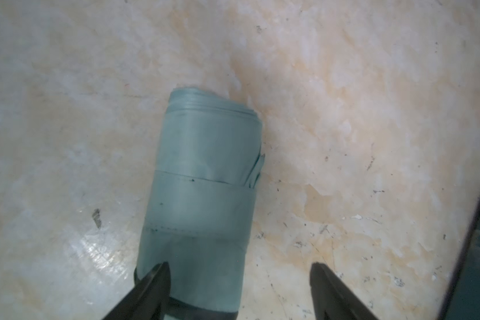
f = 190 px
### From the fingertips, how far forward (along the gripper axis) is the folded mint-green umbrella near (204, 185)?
3.3 cm.

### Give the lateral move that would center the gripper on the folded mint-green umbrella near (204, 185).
2.3 cm left.

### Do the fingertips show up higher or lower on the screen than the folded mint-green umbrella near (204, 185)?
Lower.

